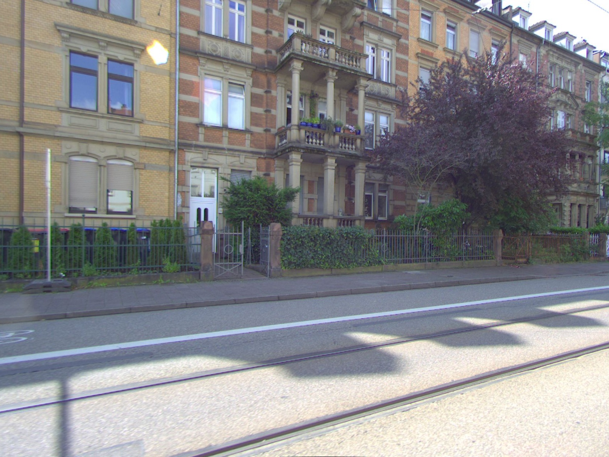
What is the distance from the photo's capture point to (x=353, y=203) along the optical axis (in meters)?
17.7

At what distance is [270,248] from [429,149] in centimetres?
700

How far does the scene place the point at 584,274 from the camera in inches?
526

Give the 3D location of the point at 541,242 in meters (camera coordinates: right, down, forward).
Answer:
(11.74, 0.69, 17.84)

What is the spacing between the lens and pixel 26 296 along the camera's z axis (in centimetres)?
776

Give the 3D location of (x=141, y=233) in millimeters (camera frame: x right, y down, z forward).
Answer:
(-4739, 148, 11248)

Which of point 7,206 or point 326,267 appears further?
point 7,206

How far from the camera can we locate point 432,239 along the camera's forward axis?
14.4 meters

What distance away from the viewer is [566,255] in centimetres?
1882

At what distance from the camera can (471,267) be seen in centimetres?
1405

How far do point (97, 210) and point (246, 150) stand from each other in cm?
636

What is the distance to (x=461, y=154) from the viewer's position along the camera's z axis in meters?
13.5

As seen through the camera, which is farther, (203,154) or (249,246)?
(203,154)

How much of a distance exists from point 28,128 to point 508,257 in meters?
19.5

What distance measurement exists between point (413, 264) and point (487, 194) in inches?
160

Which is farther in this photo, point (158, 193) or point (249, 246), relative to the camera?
point (158, 193)

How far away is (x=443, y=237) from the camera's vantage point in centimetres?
1479

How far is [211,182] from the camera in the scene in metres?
17.9

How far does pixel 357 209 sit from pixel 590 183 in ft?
86.7

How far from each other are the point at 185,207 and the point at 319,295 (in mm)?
9275

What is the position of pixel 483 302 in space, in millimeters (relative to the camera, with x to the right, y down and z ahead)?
(3776, 1498, 7687)

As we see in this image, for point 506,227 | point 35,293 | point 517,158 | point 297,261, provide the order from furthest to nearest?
1. point 506,227
2. point 517,158
3. point 297,261
4. point 35,293

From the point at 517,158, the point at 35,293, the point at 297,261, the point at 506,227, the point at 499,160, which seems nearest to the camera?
the point at 35,293
